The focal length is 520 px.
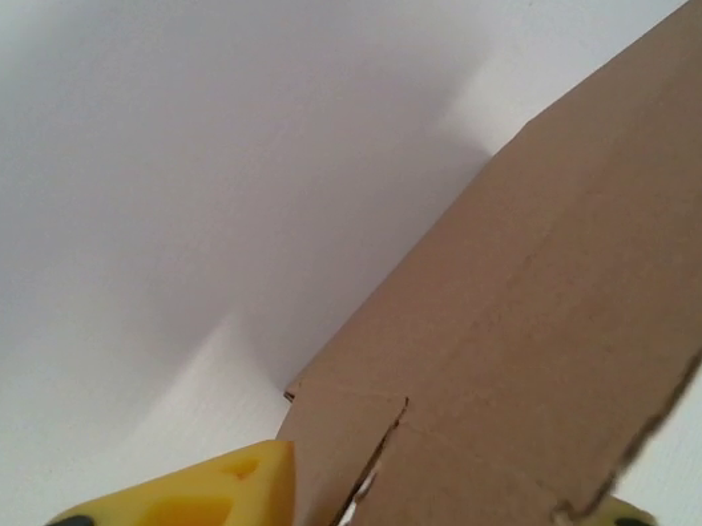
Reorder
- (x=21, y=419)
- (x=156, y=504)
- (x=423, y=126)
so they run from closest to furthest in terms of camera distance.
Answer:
(x=156, y=504) < (x=21, y=419) < (x=423, y=126)

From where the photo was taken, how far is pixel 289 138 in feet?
0.738

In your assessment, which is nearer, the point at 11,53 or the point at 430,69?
the point at 11,53

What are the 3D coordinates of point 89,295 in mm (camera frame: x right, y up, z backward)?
(-97, -12, -193)

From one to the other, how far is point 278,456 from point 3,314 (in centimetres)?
15.1

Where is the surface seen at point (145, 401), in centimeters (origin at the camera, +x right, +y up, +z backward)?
(-7.7, -5.2, -19.5)

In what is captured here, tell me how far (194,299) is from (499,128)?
16.8 cm

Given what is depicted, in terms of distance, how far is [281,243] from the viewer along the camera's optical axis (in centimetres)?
21.8

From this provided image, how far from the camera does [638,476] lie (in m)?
0.262

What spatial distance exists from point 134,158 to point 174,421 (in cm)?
10.3

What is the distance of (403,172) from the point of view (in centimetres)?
24.1

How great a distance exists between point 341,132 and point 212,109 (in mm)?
56

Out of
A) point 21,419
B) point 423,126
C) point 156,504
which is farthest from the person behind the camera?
point 423,126

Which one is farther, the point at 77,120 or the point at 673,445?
the point at 673,445

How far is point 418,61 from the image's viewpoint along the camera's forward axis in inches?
9.85

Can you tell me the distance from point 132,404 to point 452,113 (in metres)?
0.191

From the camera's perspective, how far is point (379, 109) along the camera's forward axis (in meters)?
0.240

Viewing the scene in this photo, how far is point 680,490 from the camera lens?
10.58 inches

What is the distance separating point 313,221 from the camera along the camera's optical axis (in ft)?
0.735

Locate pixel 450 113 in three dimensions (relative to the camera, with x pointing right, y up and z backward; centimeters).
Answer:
(4.8, 7.2, -25.2)

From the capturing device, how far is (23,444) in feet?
0.591

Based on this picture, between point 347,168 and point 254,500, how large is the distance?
0.179 meters

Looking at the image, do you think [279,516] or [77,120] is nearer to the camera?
[279,516]
